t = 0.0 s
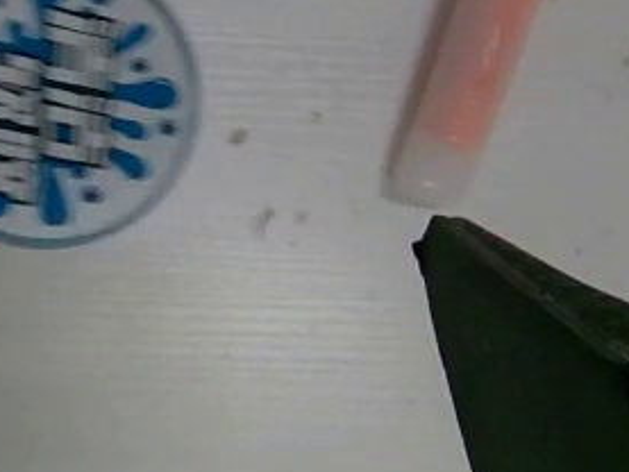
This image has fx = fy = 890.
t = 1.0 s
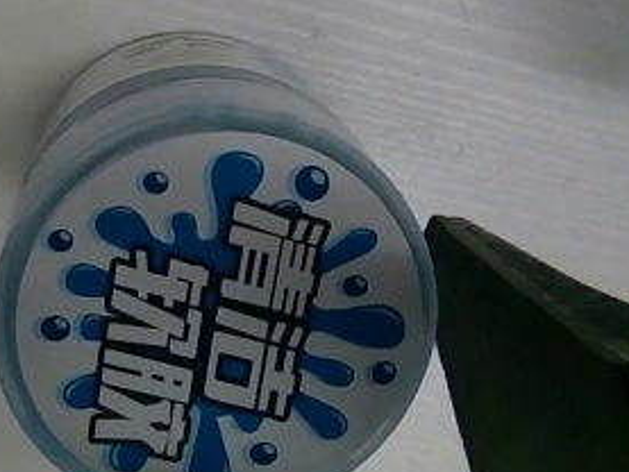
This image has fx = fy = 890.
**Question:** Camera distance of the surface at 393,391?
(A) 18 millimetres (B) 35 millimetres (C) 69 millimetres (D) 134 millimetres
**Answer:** D

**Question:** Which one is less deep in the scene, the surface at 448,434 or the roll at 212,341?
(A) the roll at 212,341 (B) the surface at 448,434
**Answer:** A

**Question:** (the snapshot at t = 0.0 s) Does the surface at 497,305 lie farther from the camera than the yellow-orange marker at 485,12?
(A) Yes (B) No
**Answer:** B

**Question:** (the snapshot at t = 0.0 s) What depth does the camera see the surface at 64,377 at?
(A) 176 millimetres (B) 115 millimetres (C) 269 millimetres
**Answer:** C

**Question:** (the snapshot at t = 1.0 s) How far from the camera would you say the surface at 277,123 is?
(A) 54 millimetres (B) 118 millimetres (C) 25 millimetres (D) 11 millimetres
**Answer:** B

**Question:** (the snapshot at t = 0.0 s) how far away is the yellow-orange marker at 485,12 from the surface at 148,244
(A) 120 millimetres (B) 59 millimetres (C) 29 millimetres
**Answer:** A

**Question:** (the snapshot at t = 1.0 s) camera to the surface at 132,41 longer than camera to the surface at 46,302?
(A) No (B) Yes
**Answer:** B

